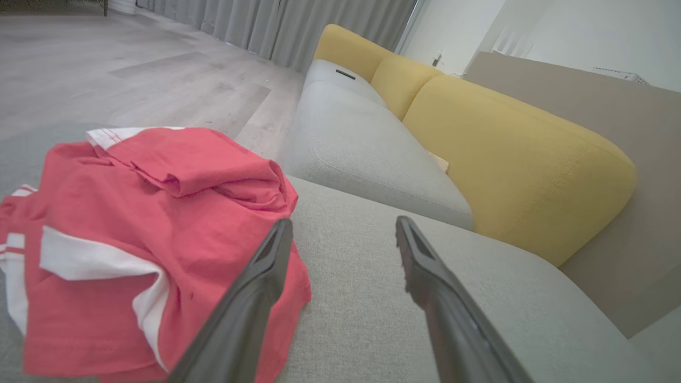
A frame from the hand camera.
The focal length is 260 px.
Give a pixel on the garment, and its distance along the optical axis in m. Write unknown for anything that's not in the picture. (132, 240), 0.14 metres
